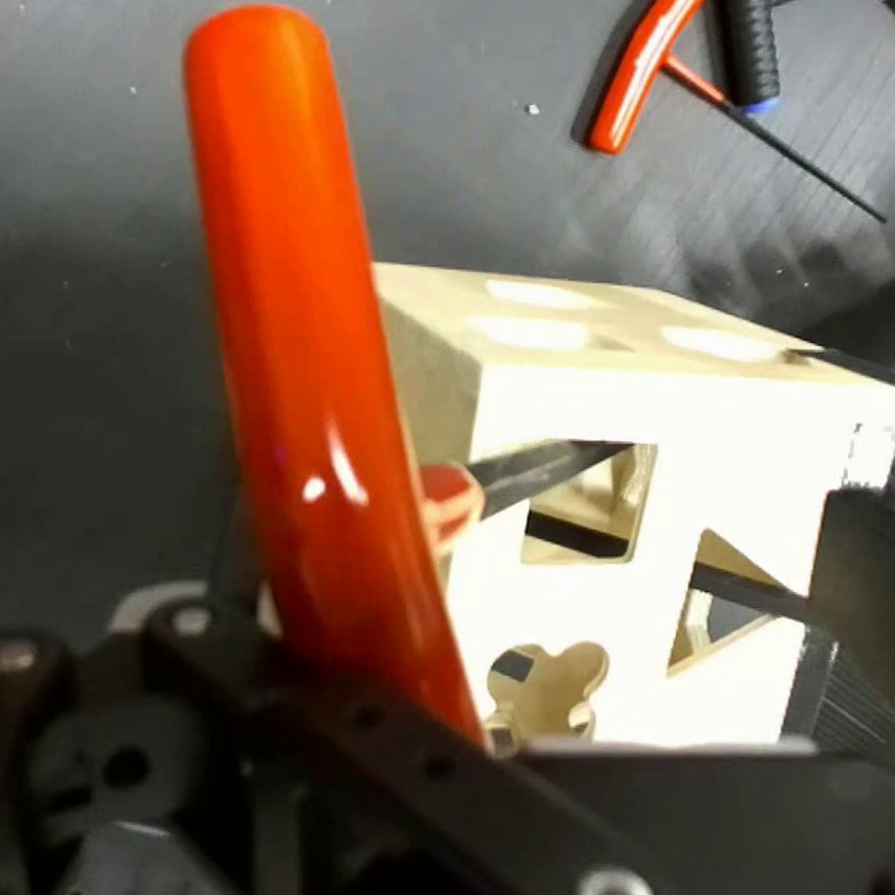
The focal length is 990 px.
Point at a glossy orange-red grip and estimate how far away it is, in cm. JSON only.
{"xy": [326, 455], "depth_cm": 10.7}
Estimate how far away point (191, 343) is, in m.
0.343
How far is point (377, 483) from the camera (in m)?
0.108
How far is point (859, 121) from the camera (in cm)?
39.6
